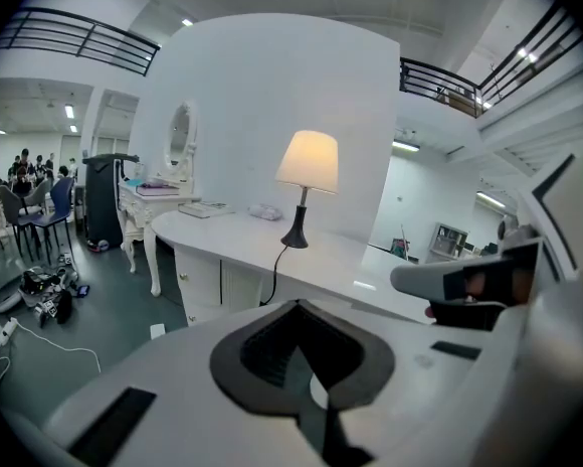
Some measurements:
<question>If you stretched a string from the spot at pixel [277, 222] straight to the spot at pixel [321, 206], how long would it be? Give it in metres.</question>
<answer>0.248 metres.</answer>
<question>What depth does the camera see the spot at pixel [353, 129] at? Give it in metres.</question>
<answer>0.657 metres.</answer>
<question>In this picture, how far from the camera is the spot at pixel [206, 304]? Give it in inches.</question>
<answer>20.3 inches.</answer>
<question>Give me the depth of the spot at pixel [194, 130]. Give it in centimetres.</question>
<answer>101.6 centimetres.</answer>
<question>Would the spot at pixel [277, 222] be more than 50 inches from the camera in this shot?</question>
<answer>No.</answer>
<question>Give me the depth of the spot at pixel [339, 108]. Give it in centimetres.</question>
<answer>65.0 centimetres.</answer>
